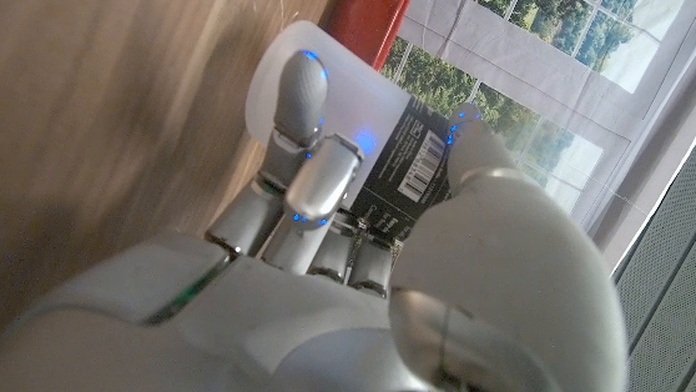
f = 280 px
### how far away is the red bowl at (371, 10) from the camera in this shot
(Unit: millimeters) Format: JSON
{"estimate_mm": 250}

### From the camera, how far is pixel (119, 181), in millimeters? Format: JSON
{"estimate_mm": 105}

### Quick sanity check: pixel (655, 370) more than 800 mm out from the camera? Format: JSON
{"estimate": true}

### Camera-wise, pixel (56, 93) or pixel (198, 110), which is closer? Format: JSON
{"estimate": "pixel (56, 93)"}

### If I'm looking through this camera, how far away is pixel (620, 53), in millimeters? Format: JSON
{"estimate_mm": 691}

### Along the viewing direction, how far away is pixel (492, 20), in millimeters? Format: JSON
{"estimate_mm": 698}

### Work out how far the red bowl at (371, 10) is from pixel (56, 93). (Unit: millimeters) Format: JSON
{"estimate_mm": 235}

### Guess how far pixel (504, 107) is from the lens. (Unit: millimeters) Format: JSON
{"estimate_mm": 717}

